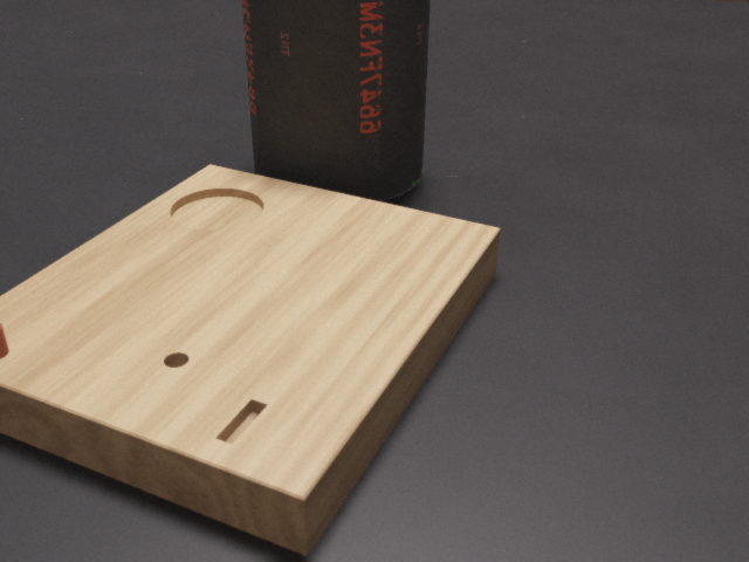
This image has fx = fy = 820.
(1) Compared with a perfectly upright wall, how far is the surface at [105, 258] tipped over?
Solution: approximately 90 deg
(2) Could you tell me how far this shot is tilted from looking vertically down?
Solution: approximately 58 deg
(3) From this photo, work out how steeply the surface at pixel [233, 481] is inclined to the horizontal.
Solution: approximately 90 deg
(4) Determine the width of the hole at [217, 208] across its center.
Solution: approximately 0.03m
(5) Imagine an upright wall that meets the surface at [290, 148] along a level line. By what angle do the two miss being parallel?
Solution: approximately 0 deg
